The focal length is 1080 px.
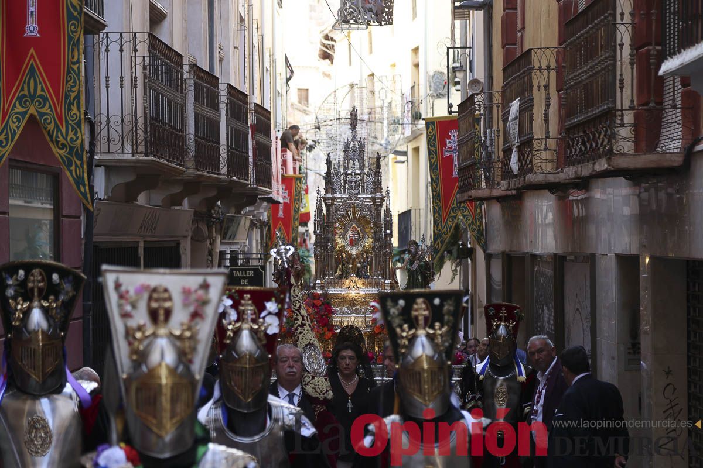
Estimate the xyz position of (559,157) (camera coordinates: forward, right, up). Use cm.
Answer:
(1224, 235, 86)

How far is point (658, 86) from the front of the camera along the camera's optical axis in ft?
28.6

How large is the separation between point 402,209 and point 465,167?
22.7 meters

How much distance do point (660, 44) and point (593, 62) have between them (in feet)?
2.15

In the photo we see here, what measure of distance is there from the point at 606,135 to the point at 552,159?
3822mm

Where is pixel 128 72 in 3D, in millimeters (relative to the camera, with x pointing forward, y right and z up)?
(12852, -2648, 1919)

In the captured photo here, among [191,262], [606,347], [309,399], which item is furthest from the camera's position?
[191,262]

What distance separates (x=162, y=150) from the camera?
41.8ft

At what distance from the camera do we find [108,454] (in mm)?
4293

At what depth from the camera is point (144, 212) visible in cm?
1463

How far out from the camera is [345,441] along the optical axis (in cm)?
773

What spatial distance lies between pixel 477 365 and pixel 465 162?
669 centimetres

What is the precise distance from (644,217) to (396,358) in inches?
162

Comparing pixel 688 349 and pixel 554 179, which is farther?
pixel 554 179

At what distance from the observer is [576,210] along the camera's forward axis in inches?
452

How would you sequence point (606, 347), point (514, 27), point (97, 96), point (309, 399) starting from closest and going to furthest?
point (309, 399)
point (606, 347)
point (97, 96)
point (514, 27)

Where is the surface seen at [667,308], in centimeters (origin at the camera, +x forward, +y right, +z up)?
(876, 255, -60)

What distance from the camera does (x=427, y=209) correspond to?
99.7 feet

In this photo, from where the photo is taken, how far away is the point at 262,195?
22.2 metres

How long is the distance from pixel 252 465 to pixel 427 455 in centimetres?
108

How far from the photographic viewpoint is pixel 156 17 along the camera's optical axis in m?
15.9

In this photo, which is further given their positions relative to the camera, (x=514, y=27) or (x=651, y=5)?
(x=514, y=27)

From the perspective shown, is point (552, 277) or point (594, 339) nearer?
point (594, 339)
